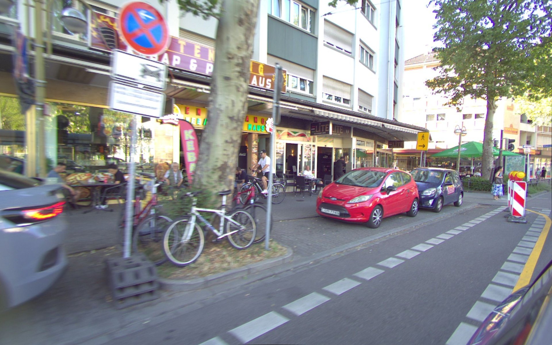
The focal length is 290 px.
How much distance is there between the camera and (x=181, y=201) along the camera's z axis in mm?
4150

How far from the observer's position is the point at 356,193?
276 inches

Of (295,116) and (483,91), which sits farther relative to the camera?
(483,91)

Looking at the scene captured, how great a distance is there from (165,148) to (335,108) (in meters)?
6.71

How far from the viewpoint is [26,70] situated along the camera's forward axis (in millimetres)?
4408

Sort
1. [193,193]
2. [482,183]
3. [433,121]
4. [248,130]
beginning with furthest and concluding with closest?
1. [433,121]
2. [482,183]
3. [248,130]
4. [193,193]

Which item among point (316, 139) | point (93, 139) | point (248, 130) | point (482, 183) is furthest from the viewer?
point (482, 183)

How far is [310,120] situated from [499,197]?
9.79m

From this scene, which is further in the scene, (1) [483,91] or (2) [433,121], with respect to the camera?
(2) [433,121]

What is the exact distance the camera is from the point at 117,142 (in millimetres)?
13032

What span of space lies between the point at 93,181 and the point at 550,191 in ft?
77.2

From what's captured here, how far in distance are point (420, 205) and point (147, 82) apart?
948cm

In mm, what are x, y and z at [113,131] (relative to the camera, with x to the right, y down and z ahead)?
(-4824, -1097, 8646)

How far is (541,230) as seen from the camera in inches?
275

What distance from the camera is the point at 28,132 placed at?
7036 mm

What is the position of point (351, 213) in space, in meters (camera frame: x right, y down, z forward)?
(1.91, 1.01, 6.84)

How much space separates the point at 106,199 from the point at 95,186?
533mm

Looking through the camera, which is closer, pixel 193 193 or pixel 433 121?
pixel 193 193

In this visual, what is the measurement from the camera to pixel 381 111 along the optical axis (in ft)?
63.1

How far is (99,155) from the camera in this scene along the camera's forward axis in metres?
13.3

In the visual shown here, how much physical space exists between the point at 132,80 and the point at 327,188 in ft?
18.2

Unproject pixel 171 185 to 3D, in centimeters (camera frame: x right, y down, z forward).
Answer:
(-143, 22, 404)

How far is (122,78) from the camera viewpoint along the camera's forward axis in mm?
3295
